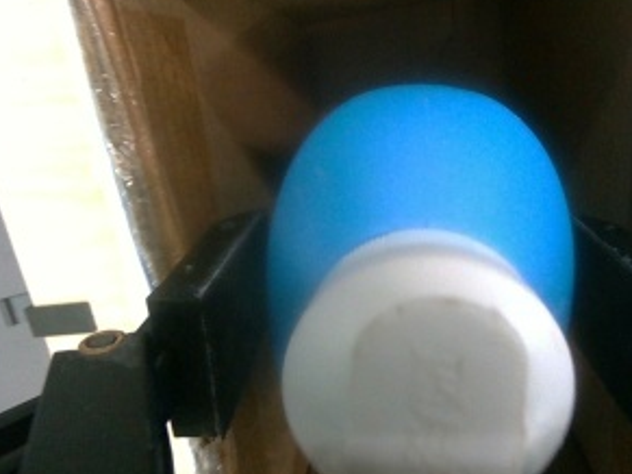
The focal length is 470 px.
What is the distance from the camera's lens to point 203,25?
10.7 centimetres

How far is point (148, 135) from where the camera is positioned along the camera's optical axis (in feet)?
0.27

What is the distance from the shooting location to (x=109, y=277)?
31.1cm

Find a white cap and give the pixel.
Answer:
(428, 401)

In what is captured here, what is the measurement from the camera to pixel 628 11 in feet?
0.31

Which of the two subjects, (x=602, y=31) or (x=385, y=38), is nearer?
(x=602, y=31)

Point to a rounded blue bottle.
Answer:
(418,185)

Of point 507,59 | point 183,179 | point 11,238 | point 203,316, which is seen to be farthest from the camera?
point 11,238

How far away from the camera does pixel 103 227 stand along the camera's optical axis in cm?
30.0

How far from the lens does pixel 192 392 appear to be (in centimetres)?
7.3

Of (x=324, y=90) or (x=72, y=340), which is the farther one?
(x=72, y=340)

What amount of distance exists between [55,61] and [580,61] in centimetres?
26.6

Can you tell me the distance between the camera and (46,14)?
26.4 centimetres

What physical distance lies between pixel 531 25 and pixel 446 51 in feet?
0.16

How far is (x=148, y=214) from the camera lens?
3.31 inches

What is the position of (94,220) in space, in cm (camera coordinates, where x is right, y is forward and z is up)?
(-13.2, 30.0, 1.0)

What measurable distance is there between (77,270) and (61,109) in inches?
3.89

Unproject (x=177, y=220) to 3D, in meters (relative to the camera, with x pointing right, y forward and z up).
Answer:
(-0.021, 0.075, 0.003)
